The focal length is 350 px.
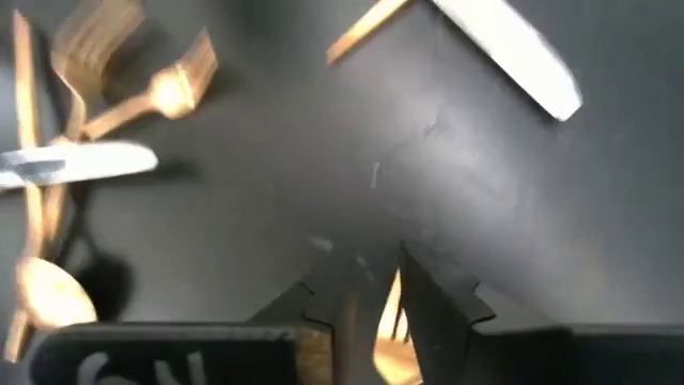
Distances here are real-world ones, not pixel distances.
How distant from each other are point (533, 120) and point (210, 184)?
170 millimetres

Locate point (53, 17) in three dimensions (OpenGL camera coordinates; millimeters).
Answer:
(-192, 115, -225)

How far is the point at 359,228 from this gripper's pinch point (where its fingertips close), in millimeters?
65

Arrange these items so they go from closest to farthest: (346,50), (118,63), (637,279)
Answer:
(637,279) < (346,50) < (118,63)

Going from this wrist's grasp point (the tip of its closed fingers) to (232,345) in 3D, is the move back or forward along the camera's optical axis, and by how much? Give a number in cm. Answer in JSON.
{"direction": "back", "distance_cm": 7.4}

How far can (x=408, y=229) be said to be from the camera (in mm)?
170

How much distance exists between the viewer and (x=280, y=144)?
187 mm

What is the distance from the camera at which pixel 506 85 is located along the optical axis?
169 mm

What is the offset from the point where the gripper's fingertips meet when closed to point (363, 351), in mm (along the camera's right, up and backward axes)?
(-9, 3, 74)

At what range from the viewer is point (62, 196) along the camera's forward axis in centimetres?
20.8

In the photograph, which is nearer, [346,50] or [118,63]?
[346,50]

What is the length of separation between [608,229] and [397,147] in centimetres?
10.2

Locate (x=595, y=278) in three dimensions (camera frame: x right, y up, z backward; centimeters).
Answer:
(11.0, -3.8, -15.2)

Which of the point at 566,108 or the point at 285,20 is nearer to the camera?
the point at 566,108

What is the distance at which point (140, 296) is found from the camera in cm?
19.3

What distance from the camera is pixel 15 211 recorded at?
8.36 inches

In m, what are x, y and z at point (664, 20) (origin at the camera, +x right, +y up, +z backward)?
(0.146, 0.080, -0.159)

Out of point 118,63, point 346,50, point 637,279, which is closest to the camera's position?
point 637,279

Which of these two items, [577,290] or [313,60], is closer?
[577,290]

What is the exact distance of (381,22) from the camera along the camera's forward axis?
184 mm

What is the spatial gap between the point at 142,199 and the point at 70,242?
55mm

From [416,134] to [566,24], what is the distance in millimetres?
89

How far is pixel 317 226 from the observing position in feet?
0.58

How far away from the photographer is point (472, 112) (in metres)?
0.17

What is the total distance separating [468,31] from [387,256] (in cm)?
13.9

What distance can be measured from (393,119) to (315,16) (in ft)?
0.24

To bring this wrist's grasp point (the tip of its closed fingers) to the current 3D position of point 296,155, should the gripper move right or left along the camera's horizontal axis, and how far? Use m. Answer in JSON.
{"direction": "left", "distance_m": 0.037}
